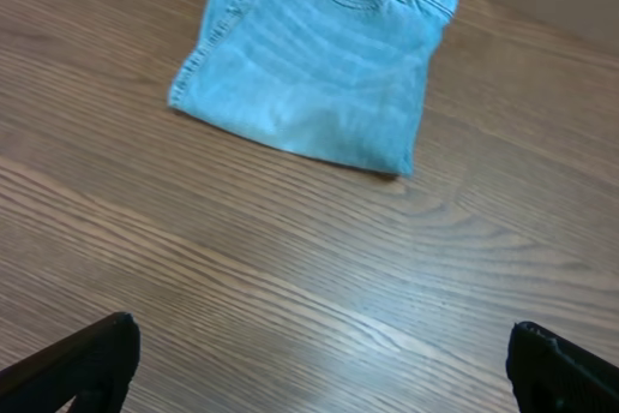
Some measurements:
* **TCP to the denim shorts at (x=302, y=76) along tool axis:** 12 inches
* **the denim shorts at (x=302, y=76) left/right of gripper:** Left
